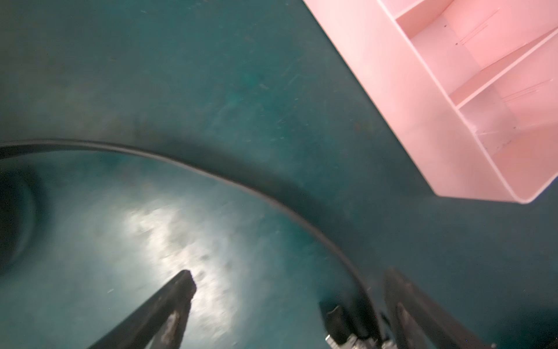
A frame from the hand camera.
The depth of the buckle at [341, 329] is 178 mm.
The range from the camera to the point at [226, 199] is 194 mm.
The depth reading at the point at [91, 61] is 202 mm.
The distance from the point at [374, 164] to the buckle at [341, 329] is 149 mm.
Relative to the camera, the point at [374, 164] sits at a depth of 202 mm.
